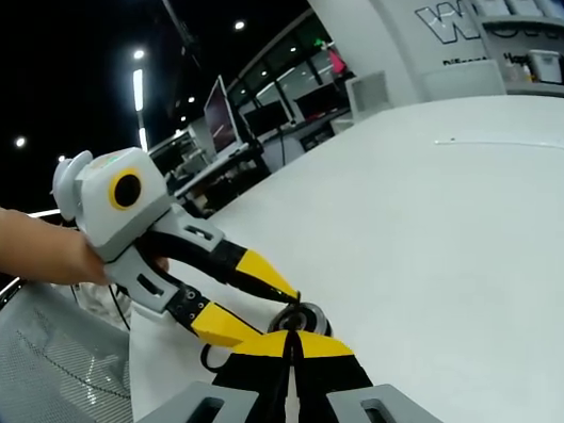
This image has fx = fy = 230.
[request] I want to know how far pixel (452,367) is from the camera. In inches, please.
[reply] Seen from the camera, pixel (452,367) lies at a depth of 2.8 inches.
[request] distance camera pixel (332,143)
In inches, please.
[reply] From where the picture was taken, pixel (332,143) is about 27.3 inches away.
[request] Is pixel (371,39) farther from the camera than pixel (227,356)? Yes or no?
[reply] yes
